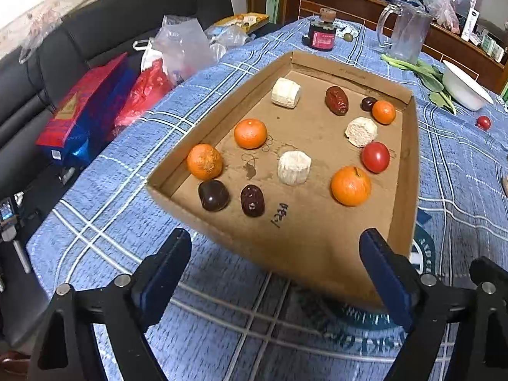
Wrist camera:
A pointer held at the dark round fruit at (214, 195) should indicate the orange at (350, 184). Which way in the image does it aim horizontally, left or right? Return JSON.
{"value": "right"}

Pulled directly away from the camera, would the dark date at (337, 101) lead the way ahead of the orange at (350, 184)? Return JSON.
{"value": "yes"}

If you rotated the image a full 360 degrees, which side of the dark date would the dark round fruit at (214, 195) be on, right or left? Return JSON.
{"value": "left"}

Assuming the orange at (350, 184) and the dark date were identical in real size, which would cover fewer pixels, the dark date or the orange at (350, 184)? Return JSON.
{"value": "the dark date"}

